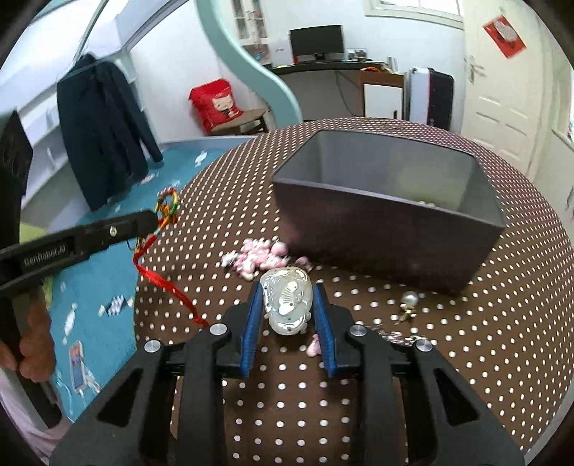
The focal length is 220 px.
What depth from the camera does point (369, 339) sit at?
0.070m

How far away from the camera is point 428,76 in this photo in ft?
3.210

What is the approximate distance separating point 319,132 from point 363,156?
4.5cm

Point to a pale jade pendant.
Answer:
(287, 301)

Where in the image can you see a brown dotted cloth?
[502,323]

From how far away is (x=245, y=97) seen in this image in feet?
5.764

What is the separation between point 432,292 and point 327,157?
0.148 meters

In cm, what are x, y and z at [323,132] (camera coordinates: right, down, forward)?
(3.2, -9.0, 18.1)

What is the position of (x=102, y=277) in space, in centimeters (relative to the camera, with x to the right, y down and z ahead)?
(-66.0, 15.9, 57.5)

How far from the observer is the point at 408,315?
119mm

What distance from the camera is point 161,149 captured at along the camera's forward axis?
134.9cm

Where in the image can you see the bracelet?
[168,204]

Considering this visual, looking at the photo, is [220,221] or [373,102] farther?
[373,102]

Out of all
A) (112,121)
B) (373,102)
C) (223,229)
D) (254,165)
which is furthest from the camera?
(373,102)

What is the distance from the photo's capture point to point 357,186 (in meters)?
0.207

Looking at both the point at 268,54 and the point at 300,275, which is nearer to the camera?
the point at 300,275

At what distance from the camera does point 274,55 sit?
1.718 m

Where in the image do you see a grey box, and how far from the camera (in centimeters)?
(387, 215), 10.8 centimeters

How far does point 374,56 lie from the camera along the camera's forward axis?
1.330 metres

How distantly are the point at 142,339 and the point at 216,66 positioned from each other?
2.197 metres

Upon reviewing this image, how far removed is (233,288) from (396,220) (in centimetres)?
12.2
